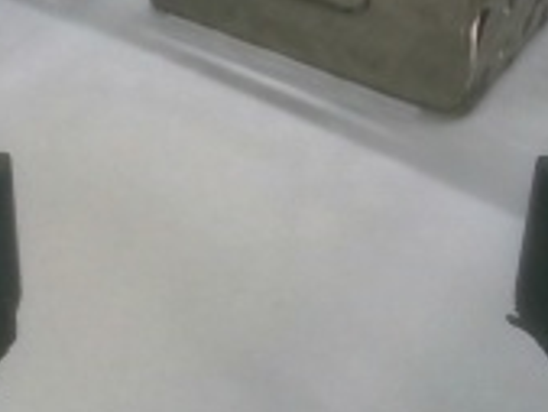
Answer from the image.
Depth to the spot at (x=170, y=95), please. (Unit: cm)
It's about 26.1 centimeters away.
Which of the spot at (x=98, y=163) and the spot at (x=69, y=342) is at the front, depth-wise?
The spot at (x=69, y=342) is closest.
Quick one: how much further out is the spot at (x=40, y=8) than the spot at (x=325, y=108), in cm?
Close to 6.4 centimeters.
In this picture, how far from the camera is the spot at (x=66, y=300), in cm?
20.2 centimeters.
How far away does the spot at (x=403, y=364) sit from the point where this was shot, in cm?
Roughly 18.2 centimeters from the viewpoint.
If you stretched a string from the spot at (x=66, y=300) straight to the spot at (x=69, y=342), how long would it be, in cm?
Straight line: 1.4 centimeters.
